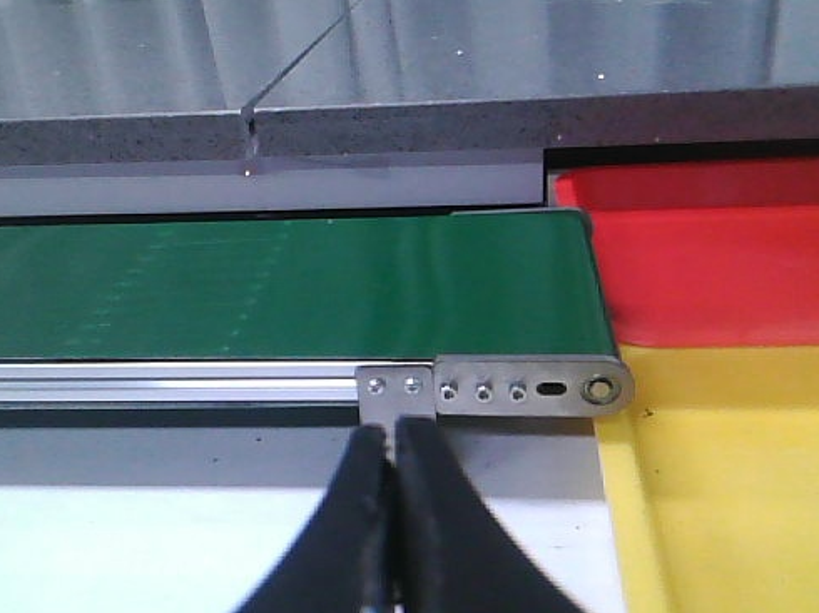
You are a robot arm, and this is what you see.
**How much left-right adjustment before the fingers are lined up with the yellow tray at (764, 468)? No need to be exact.**
The left-right offset of the yellow tray at (764, 468) with respect to the end effector is 16 cm to the right.

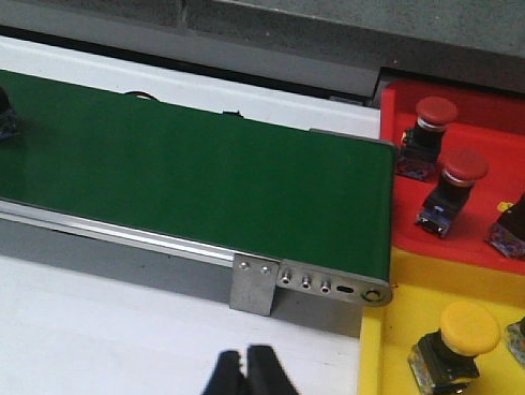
**How much left-right adjustment before the fingers are lined up with the yellow button at (469, 326)? No need to be exact.**
The left-right offset of the yellow button at (469, 326) with respect to the end effector is 14 cm to the right.

